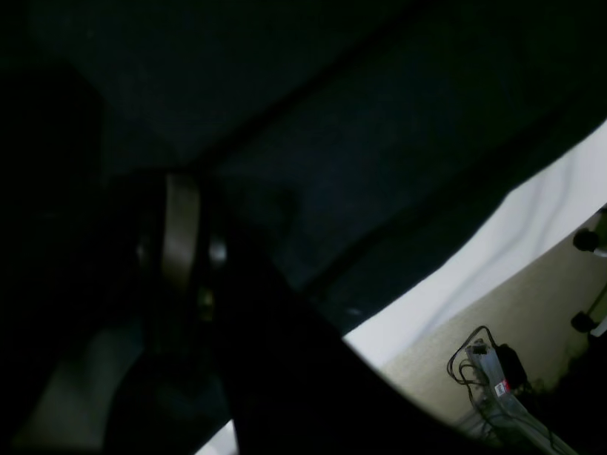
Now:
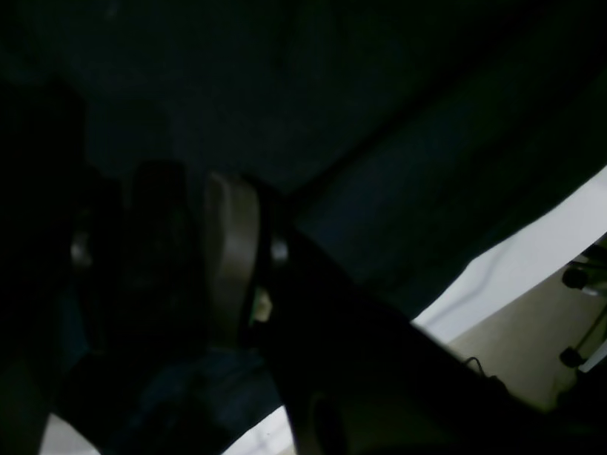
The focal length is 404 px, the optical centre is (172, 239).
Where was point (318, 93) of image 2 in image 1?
out of view
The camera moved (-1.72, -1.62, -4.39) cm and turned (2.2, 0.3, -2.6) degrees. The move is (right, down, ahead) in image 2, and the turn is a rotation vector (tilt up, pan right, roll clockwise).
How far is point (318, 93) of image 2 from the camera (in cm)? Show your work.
Match in image 1: out of view, so can't triangulate
Depth by eye: about 16.1 cm
